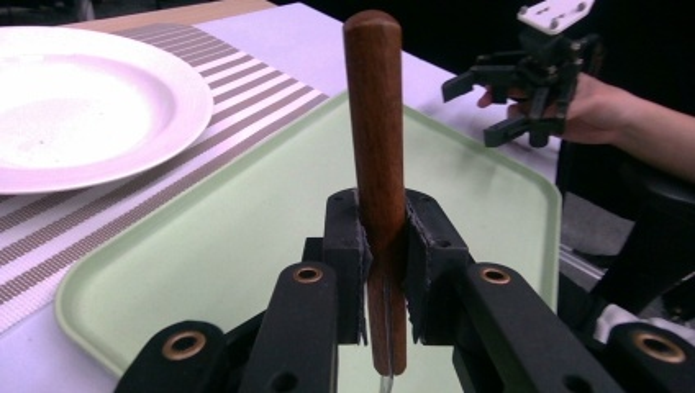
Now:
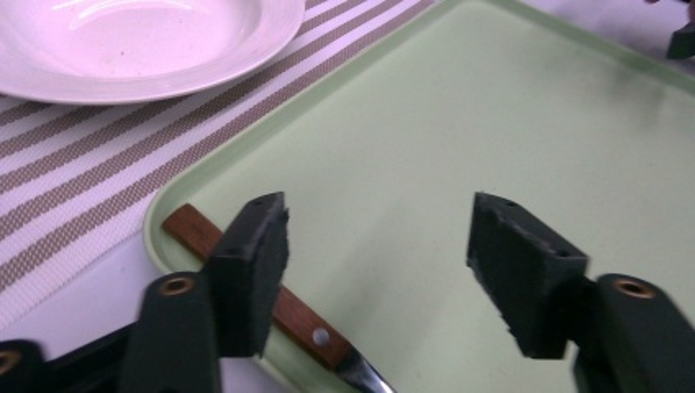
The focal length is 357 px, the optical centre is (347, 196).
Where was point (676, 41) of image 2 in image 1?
[487, 136]
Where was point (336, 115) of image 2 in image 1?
[238, 194]
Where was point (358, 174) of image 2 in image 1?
[254, 243]
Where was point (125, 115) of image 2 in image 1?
[40, 198]
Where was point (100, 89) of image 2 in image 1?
[20, 180]
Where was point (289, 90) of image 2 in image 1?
[198, 173]
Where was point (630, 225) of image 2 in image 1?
hidden
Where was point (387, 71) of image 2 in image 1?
[284, 156]
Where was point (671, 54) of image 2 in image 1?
[488, 146]
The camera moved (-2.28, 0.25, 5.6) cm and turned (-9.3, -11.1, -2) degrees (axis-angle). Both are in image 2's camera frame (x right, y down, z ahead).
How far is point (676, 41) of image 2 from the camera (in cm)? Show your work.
In image 1: (487, 136)
Lens distortion: small
Corrected for the turn = (487, 136) rotated by (9.3, 11.1, 2) degrees = (587, 71)
Shift in x = 587 − 676 = -89 px
Pixels from centre = 587 − 347 = 240 px
Depth = (focal length × move right − pixels from centre × move ahead) ÷ shift = (357 × (-2.28) − 240 × 5.6) ÷ (-89) = (-813.96 − 1344) ÷ (-89) = -2157.96 ÷ (-89) = 24.2 cm
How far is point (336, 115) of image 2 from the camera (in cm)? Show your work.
In image 1: (238, 194)
Lens distortion: small
Corrected for the turn = (238, 194) rotated by (9.3, 11.1, 2) degrees = (310, 134)
Shift in x = 310 − 336 = -26 px
Pixels from centre = 310 − 347 = -37 px
Depth = (focal length × move right − pixels from centre × move ahead) ÷ shift = (357 × (-2.28) − (-37) × 5.6) ÷ (-26) = (-813.96 − (-207.2)) ÷ (-26) = -606.76 ÷ (-26) = 23.3 cm
